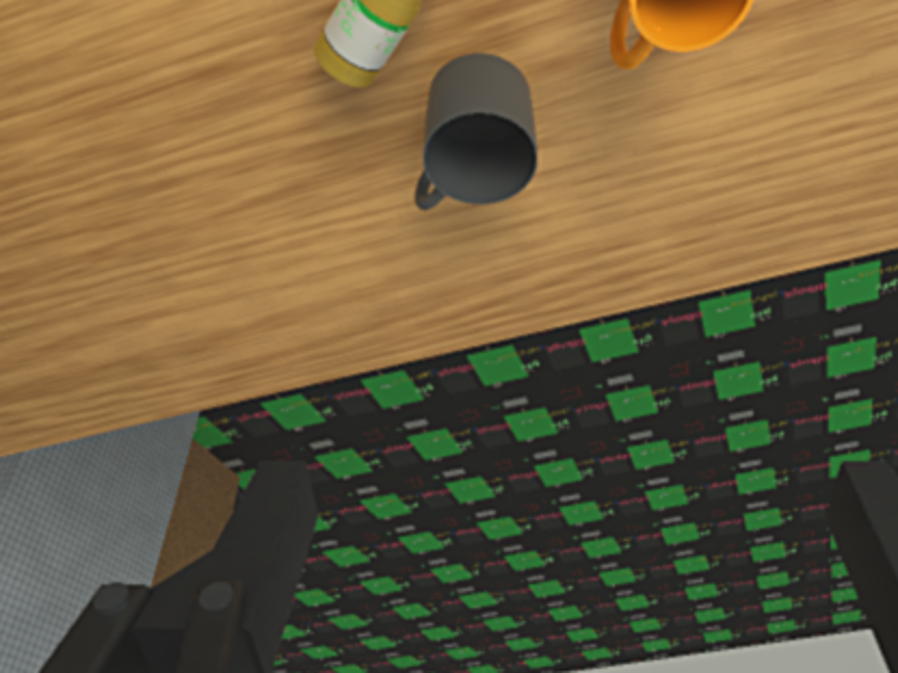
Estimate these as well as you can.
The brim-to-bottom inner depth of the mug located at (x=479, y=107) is 6.7 cm.
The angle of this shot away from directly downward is 51°.
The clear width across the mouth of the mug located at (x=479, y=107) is 7.5 cm.
